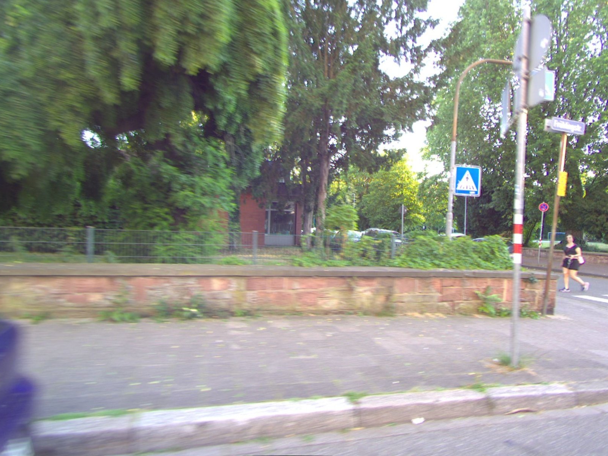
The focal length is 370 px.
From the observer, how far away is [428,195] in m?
38.9

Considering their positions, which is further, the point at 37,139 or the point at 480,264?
the point at 480,264

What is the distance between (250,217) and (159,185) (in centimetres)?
1230

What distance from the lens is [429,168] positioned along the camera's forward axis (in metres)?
37.9

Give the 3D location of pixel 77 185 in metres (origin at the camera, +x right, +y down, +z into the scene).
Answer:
(-5.94, -1.08, 9.61)

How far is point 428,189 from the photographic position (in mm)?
39773

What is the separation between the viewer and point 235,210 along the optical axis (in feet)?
51.0

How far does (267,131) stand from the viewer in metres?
4.76

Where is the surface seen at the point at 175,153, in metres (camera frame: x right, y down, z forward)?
(-2.55, -1.41, 7.34)

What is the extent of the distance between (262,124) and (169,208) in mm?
3068

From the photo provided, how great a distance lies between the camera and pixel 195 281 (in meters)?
5.35

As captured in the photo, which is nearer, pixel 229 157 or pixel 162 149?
pixel 162 149

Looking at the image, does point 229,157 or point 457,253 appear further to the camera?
point 229,157

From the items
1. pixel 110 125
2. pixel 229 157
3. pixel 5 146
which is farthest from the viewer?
pixel 229 157

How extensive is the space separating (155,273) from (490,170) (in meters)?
29.8

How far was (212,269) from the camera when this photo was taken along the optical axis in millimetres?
5405

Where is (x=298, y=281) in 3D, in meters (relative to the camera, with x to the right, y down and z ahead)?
(-0.09, 0.79, 5.79)

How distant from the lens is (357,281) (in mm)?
6021

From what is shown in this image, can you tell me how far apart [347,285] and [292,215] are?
18091 mm

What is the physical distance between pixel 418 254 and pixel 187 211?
4372 mm

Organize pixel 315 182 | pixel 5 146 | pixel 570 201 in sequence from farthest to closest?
pixel 570 201 > pixel 315 182 > pixel 5 146

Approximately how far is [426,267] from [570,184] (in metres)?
25.7

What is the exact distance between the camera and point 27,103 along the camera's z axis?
464cm
